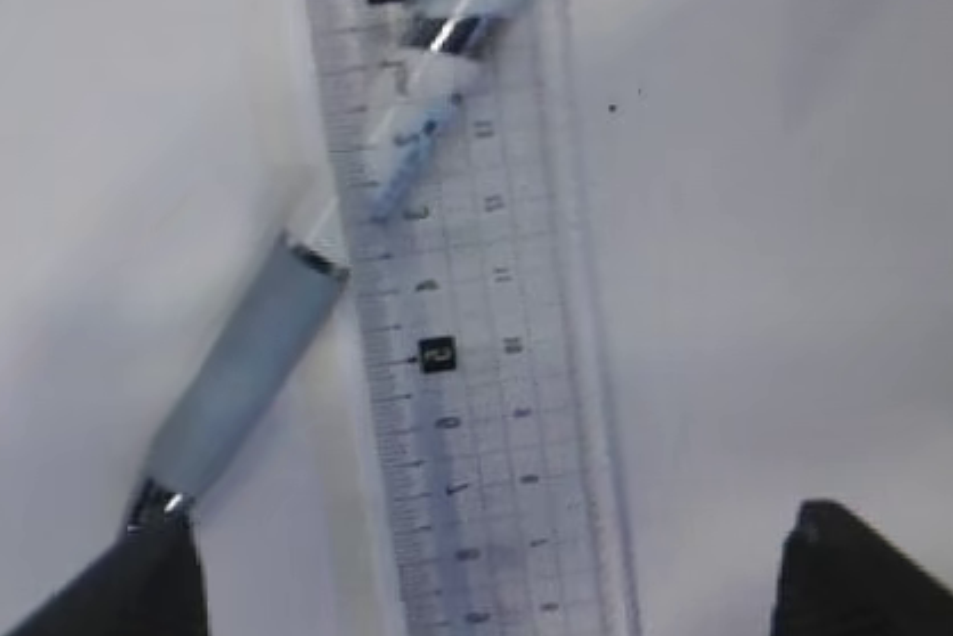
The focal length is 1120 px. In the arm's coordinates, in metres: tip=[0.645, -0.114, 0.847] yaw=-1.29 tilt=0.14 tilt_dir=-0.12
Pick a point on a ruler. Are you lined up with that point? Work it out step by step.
Ruler: pixel (475, 283)
Going straight down, the gripper lands at: (465, 396)
Gap right in the picture ≈ 0.002 m
Gap up in the picture ≈ 0.016 m
Picture right, in the arm's axes = (cos(yaw), sin(yaw)) = (cos(-1.29), sin(-1.29)) = (0.277, -0.961)
Picture up, in the arm's axes = (-sin(yaw), cos(yaw)) = (0.961, 0.277)
Move = gap right · picture right + gap up · picture up = 0.002 · (0.277, -0.961) + 0.016 · (0.961, 0.277) = (0.016, 0.003) m
Target = tip + move = (0.645, -0.114) + (0.016, 0.003) = (0.661, -0.111) m
Length of the move = √(0.016² + 0.003²) = 0.016 m
Lined up (within 0.02 m)? 0.016 < 0.02, so yes
